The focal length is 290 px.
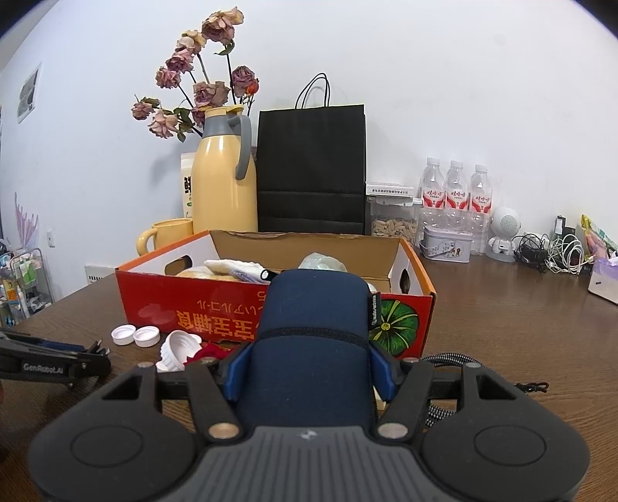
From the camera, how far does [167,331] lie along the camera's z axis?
0.284 m

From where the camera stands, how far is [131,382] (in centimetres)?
7.3

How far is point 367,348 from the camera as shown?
115mm

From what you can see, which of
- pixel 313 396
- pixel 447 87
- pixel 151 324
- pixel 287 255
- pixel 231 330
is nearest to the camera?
pixel 313 396

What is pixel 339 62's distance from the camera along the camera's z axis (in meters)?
0.593

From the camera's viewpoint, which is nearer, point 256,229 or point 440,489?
point 440,489

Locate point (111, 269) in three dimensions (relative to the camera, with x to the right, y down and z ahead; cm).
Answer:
(-84.3, -4.0, 100.9)

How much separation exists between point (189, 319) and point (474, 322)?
333 millimetres

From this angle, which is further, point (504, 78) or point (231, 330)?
point (504, 78)

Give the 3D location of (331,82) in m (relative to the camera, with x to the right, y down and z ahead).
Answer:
(0.056, -0.510, 0.619)

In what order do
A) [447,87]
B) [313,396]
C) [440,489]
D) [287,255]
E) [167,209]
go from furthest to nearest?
[167,209]
[447,87]
[287,255]
[313,396]
[440,489]

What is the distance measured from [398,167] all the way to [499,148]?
0.948 feet

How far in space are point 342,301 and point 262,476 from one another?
0.093 meters

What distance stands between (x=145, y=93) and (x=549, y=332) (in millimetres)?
1238

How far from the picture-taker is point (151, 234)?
0.521 meters

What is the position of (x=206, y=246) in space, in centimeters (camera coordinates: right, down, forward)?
(-17.5, -5.5, 46.1)

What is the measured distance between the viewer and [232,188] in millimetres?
523

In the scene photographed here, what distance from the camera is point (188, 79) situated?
68.3cm

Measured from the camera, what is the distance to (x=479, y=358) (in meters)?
0.247

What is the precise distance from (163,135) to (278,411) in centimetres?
67.9

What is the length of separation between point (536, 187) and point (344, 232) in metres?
0.560

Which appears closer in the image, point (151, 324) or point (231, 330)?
point (231, 330)

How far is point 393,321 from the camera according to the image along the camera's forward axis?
227mm
